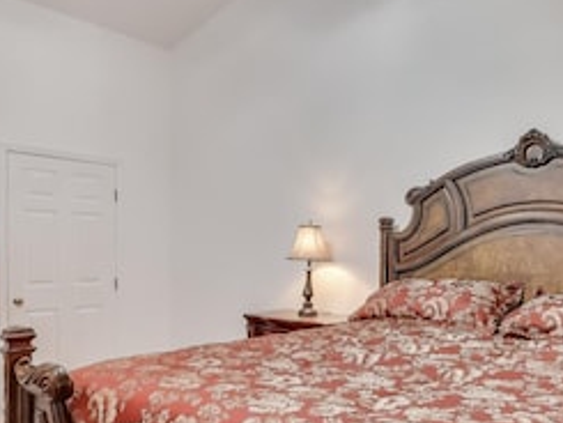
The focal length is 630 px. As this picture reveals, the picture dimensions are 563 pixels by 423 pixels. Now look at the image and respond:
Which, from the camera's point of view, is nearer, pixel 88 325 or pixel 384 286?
pixel 384 286

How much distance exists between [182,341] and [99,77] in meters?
2.08

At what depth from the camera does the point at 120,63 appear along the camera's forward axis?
5138 mm

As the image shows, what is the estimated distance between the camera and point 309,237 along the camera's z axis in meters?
4.07

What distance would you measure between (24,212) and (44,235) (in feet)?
0.70

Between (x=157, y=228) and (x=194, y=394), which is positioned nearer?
(x=194, y=394)

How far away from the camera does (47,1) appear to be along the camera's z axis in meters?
4.68

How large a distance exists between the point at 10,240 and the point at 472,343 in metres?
3.27

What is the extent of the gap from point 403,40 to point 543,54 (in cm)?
90

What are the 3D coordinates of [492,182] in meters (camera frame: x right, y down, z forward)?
(1.19, -0.16, 3.40)

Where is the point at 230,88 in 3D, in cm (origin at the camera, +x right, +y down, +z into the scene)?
(-33, -90, 494)

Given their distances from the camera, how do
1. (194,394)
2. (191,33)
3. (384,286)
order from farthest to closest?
1. (191,33)
2. (384,286)
3. (194,394)

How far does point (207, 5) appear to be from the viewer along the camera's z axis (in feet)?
16.3

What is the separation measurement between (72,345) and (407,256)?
8.56ft

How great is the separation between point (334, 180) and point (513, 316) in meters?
1.75

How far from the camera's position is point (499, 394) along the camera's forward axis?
1.63 metres

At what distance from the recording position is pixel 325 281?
4252mm

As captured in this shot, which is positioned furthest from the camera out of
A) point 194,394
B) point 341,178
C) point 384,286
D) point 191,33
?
point 191,33

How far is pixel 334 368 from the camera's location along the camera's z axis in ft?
6.59

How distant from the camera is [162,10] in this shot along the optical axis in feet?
16.2

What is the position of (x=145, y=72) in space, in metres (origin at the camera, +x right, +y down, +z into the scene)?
(-1.00, -1.06, 5.29)

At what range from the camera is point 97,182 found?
16.3 feet

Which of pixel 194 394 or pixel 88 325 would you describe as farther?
pixel 88 325
